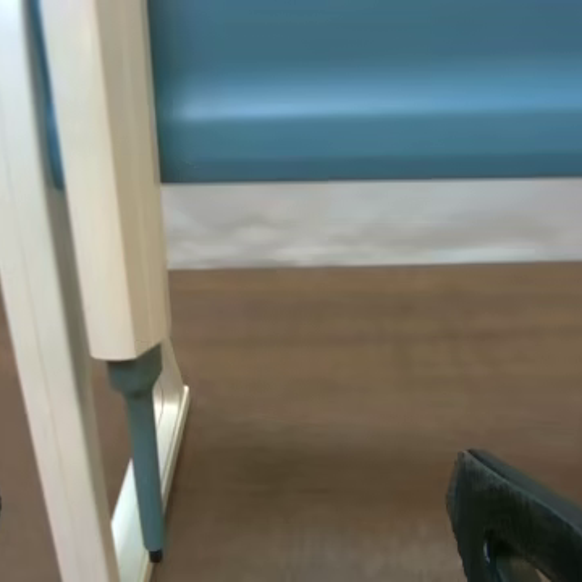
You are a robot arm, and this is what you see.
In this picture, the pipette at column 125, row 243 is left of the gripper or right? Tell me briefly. The pipette at column 125, row 243? left.
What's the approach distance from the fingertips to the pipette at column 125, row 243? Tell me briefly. Still 2.1 inches.
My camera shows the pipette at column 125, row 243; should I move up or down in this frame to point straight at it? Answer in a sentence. The answer is up.
